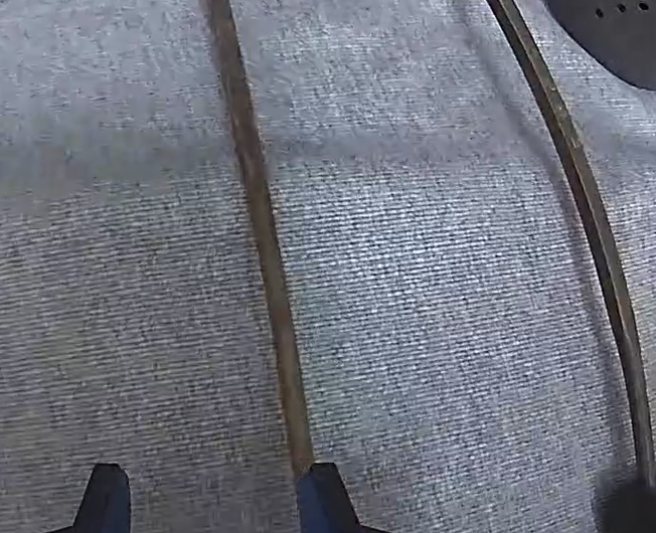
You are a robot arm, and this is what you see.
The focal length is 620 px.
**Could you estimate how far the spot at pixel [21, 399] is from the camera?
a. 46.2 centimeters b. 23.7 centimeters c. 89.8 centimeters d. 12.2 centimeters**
d. 12.2 centimeters

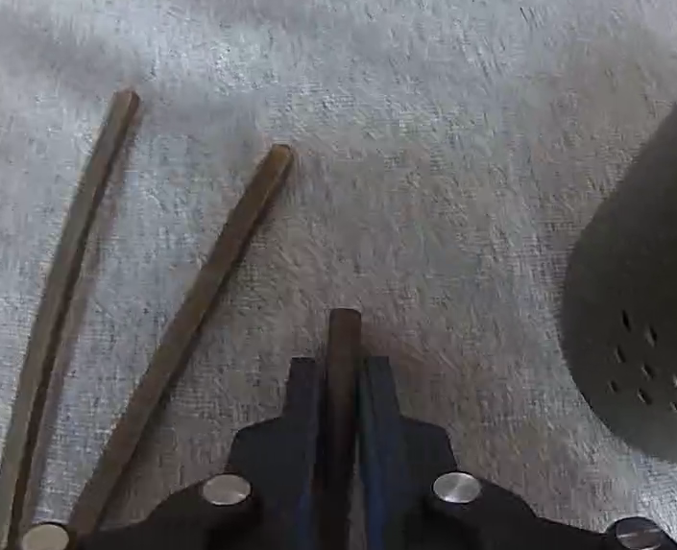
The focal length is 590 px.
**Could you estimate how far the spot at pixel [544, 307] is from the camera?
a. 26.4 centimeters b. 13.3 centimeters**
b. 13.3 centimeters

